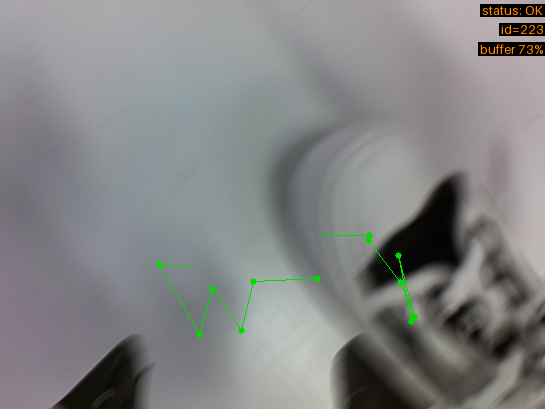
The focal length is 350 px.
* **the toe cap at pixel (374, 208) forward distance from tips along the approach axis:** 0.050 m
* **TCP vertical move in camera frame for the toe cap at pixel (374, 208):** up
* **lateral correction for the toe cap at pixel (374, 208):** 0.051 m right
